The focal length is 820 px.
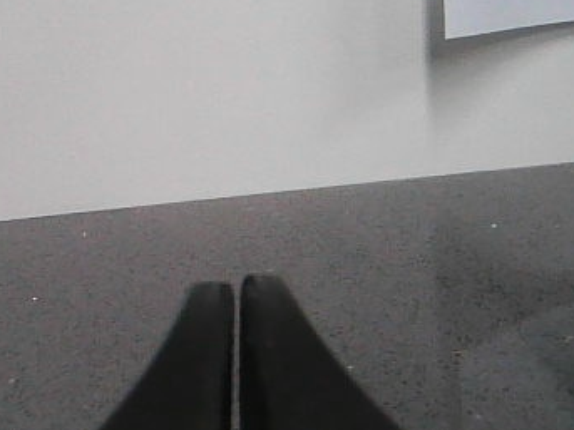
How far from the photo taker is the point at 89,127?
0.640m

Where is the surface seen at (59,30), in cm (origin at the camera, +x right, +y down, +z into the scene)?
(-17.3, -14.0, 61.2)

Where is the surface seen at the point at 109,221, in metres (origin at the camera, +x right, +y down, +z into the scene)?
(-0.134, 0.005, 0.626)

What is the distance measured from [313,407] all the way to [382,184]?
0.572 m

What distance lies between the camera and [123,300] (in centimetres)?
49.0

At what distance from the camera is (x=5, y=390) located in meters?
0.404

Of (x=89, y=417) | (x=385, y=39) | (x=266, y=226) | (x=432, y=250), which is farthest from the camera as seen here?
(x=385, y=39)

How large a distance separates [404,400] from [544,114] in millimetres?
370

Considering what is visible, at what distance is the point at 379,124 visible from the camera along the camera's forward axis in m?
0.661

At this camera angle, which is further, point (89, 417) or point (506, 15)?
point (506, 15)

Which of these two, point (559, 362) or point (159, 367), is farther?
point (559, 362)

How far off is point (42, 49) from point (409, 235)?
0.307 metres

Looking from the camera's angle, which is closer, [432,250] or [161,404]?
[161,404]

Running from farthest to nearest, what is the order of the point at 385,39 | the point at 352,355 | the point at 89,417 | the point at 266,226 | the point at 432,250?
1. the point at 385,39
2. the point at 266,226
3. the point at 432,250
4. the point at 352,355
5. the point at 89,417

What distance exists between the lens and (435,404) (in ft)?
1.205

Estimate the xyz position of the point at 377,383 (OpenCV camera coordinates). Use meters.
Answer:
(0.040, 0.075, 0.386)

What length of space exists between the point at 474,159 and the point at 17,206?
36.9 centimetres

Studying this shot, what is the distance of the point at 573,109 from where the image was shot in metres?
0.669

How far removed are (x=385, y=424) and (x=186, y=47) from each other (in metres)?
0.568

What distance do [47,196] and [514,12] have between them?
38.5cm

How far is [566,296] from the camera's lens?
0.454 m

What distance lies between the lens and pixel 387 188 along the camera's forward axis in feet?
2.117

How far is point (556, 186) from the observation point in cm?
61.7
